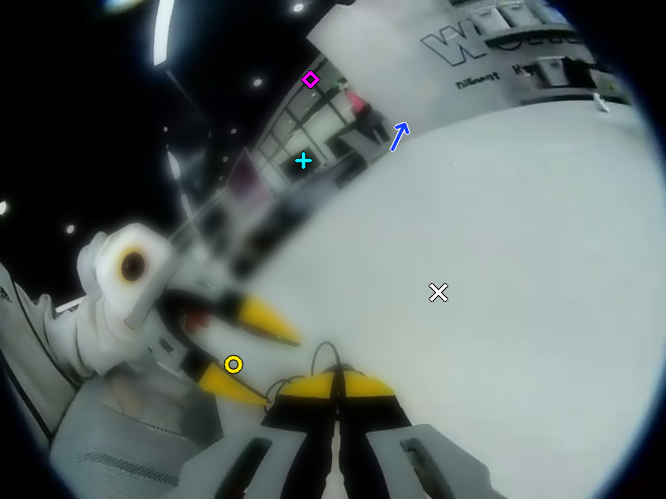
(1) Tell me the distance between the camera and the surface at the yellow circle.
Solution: around 0.30 m
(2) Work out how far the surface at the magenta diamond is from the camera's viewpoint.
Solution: around 2.43 m
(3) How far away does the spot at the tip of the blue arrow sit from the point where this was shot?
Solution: around 1.86 m
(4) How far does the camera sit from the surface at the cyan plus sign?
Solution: around 2.44 m
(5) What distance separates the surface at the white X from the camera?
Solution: around 0.18 m
